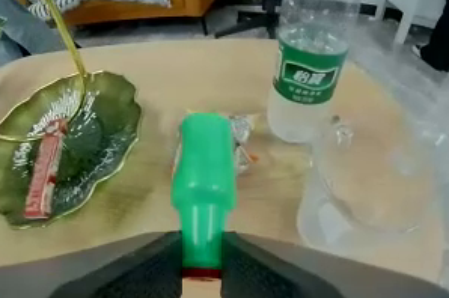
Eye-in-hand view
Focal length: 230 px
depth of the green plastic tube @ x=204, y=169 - 10.7 cm
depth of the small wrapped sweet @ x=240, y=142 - 22.7 cm
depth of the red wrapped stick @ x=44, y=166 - 21.2 cm
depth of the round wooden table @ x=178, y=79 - 37.1 cm
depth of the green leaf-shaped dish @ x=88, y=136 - 29.0 cm
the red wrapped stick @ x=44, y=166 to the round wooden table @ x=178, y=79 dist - 23.6 cm
